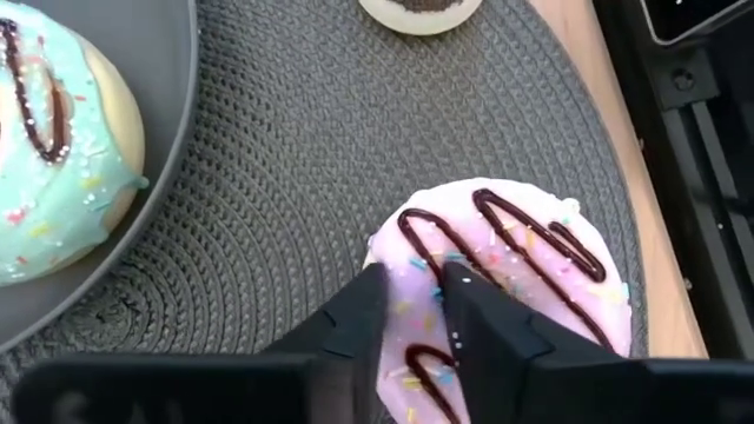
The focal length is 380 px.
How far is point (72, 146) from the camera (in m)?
0.097
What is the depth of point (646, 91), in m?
0.140
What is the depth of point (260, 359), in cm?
3.5
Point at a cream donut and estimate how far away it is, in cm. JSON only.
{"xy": [72, 128], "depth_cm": 9.7}
